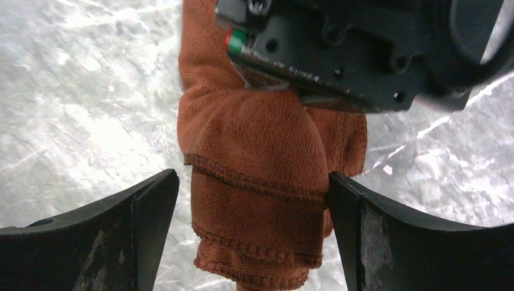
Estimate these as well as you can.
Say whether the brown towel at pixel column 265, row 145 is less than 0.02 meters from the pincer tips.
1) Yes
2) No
2
